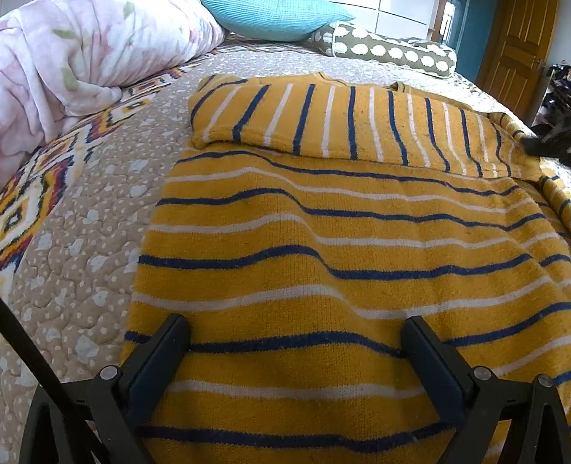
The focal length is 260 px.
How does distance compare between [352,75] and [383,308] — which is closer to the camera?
[383,308]

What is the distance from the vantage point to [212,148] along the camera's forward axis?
179 millimetres

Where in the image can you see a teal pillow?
(274, 14)

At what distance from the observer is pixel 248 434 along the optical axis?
72mm

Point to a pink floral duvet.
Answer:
(59, 66)

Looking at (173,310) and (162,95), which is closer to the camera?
(173,310)

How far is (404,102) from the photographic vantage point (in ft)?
0.68

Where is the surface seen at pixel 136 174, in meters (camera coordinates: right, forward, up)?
(-0.116, 0.175, 0.045)

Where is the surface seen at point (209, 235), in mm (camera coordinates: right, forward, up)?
(-39, 128, -1)

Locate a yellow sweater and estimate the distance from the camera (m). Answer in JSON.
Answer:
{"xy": [341, 230], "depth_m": 0.142}

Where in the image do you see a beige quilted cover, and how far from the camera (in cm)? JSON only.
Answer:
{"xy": [88, 222], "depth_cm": 14.3}

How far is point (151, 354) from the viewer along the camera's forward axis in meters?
0.07

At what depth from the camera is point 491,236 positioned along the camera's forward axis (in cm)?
13.9

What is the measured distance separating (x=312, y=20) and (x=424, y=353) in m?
0.78

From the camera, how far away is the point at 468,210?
160 millimetres

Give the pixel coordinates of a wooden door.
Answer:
[518, 41]

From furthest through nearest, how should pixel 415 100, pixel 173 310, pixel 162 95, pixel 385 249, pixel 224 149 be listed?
pixel 162 95 → pixel 415 100 → pixel 224 149 → pixel 385 249 → pixel 173 310

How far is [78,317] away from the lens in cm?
10.0

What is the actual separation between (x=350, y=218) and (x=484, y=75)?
389.7cm

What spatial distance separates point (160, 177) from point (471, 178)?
0.862 ft

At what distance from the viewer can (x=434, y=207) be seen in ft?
0.51

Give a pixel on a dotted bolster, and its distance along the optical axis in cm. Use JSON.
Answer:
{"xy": [391, 52], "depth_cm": 53.7}

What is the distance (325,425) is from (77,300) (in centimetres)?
13.9
